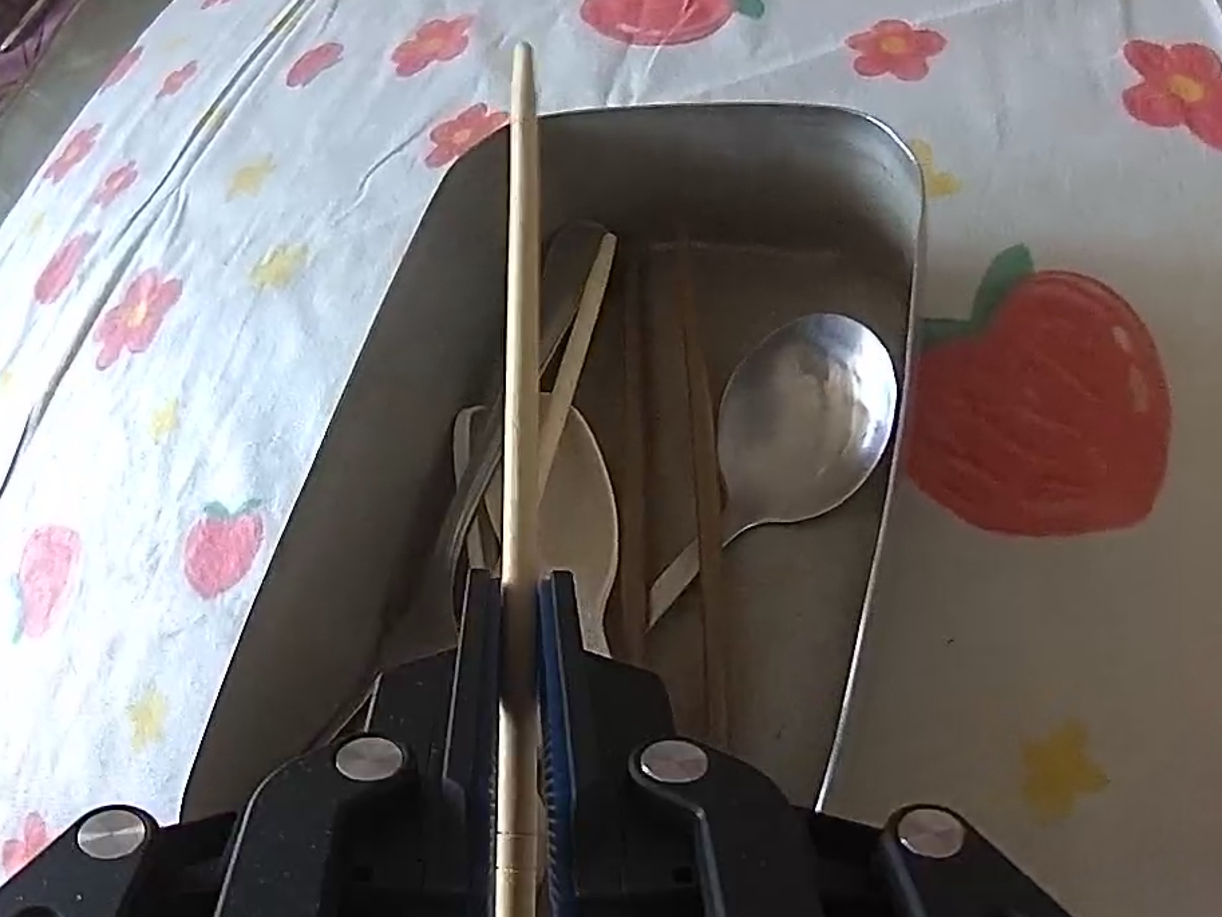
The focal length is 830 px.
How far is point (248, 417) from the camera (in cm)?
28.0
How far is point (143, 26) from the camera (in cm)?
59.2
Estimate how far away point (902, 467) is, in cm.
18.1
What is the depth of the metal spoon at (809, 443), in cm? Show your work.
Actual size ~ 4.6 cm
Edge pixels: (801, 317), (814, 518)
Size in pixels = sqrt((814 - 801)**2 + (518 - 317)**2) = 201 px
Distance = focal length * actual size / size in pixels = 830 * 4.6 / 201 = 19.0 cm
